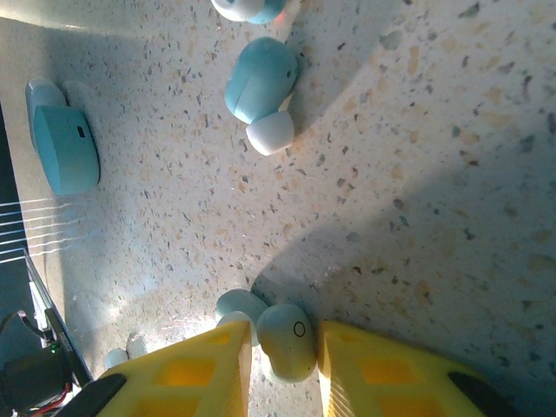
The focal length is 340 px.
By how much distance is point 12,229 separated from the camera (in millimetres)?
632

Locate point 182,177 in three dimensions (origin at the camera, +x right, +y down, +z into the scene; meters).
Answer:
(-0.040, -0.014, 0.139)

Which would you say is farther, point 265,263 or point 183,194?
point 183,194

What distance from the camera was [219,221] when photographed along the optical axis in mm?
125

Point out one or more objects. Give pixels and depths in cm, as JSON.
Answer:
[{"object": "closed pale-blue case", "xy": [62, 146], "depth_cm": 19.9}, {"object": "speckled table", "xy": [417, 174], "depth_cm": 6.8}, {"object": "pale earbud", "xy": [286, 343], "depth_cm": 9.0}]

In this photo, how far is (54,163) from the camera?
0.201 m

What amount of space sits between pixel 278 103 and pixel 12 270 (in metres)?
0.779

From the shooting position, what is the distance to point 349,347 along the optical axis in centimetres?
7.3

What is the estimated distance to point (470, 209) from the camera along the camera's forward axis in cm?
6.2

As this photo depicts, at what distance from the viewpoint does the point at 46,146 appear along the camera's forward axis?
0.206 metres

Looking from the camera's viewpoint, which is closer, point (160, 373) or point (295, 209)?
point (160, 373)

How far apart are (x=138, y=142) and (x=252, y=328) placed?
4.41 inches

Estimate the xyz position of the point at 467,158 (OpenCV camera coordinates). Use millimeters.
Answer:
(34, -10, 61)

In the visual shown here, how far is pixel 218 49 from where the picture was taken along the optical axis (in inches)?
4.22

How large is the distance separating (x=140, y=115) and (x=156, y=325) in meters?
0.115

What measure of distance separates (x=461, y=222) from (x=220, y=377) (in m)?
0.053

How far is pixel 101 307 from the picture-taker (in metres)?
0.284

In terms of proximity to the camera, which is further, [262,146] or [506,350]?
[262,146]
